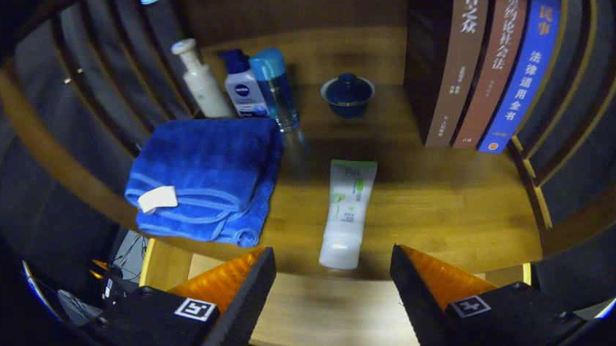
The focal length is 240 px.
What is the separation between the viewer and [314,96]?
1.260 feet

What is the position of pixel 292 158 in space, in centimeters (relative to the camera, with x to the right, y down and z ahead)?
(-2.0, -2.2, 31.5)

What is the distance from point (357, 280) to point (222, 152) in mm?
210

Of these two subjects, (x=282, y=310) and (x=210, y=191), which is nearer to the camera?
(x=210, y=191)

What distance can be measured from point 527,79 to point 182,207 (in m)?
0.40

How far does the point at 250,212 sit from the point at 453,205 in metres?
0.22

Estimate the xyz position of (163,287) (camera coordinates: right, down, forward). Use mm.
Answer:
(-228, 205, 277)

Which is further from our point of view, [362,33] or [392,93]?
[392,93]

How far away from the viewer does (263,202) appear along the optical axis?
265mm

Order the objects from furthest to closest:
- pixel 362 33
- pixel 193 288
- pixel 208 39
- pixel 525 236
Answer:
pixel 208 39
pixel 362 33
pixel 525 236
pixel 193 288

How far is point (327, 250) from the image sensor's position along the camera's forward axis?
0.22 metres

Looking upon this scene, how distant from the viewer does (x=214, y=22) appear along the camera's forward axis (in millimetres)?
306

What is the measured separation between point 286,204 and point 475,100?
0.25m

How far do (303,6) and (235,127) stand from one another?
0.757 feet

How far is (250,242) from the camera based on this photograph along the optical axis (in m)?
0.24

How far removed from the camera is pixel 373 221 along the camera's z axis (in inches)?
9.57

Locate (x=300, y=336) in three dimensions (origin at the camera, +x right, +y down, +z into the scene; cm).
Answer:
(-2.0, 28.3, 27.6)

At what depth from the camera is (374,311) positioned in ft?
0.90

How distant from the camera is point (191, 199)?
0.24m

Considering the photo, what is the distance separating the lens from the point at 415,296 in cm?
8.8

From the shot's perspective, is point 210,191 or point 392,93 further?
point 392,93

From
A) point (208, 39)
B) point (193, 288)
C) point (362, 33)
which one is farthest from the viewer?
point (208, 39)

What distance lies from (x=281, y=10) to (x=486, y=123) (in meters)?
0.34
